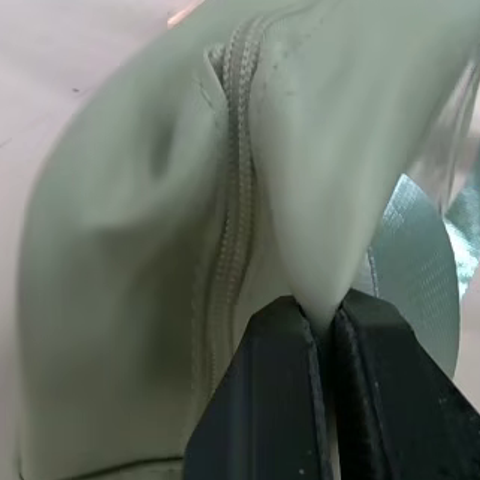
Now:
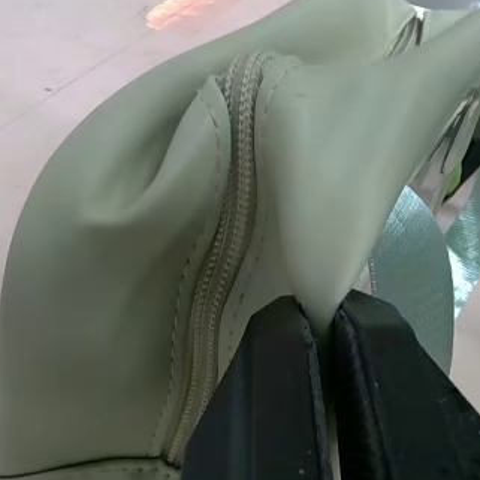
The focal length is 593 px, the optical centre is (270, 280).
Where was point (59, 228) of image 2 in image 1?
moved
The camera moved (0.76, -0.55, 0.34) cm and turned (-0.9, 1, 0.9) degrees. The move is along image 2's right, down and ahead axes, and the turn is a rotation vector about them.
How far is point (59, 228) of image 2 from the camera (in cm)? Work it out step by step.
Match in image 1: it moved, so can't triangulate
Estimated depth ≈ 10.2 cm
